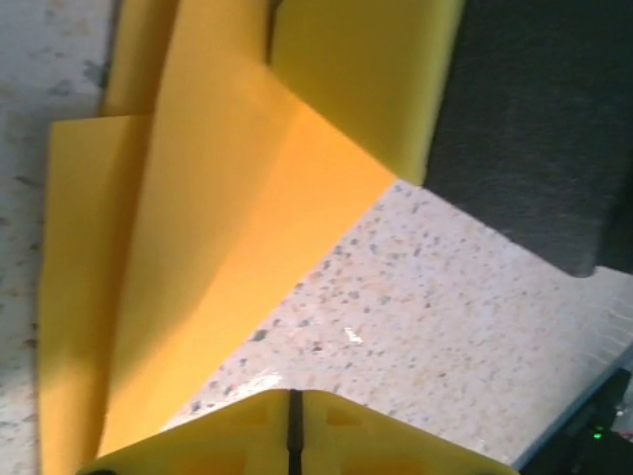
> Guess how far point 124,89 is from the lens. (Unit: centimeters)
8.5 cm
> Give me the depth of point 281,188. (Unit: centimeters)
11.8 cm
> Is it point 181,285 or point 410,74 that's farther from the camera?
point 181,285
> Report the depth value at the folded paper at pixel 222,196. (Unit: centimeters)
10.7 cm
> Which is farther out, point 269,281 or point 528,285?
point 528,285
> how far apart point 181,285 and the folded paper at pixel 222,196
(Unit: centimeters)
2.0 cm
